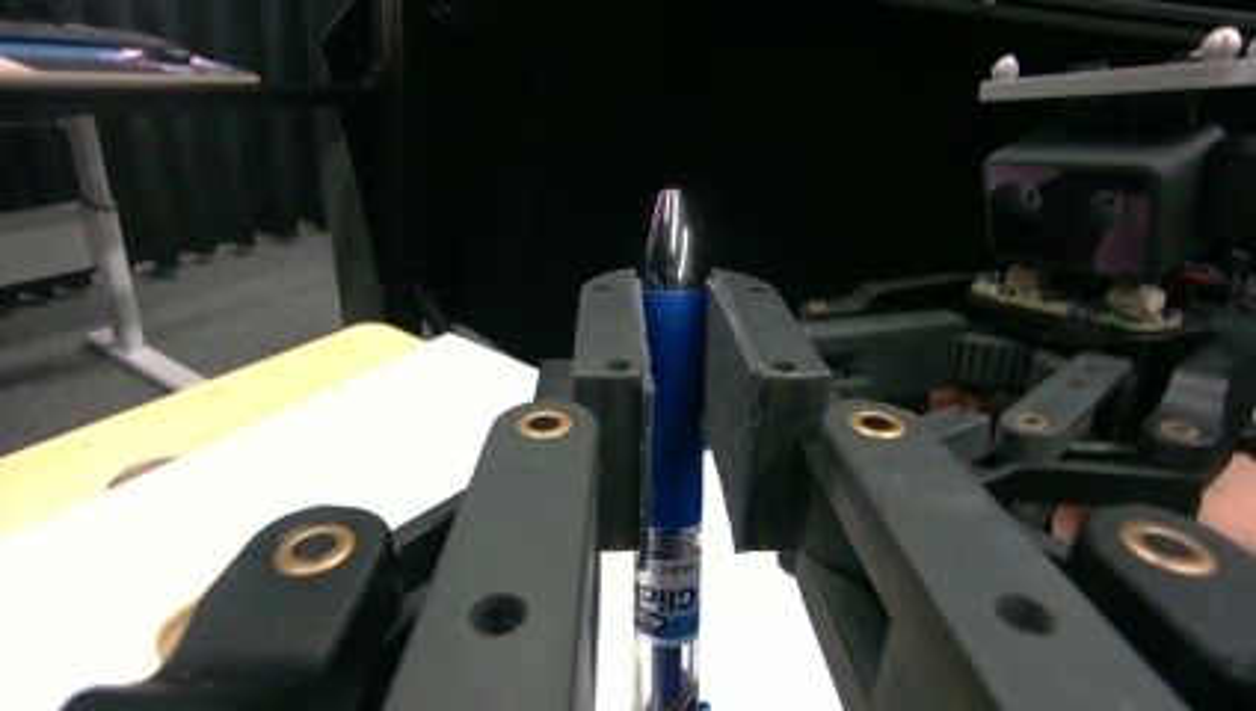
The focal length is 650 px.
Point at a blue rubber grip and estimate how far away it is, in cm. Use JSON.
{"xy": [673, 306], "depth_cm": 9.5}
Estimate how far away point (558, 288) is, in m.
1.174
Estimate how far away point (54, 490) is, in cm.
37.4
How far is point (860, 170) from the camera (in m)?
0.841
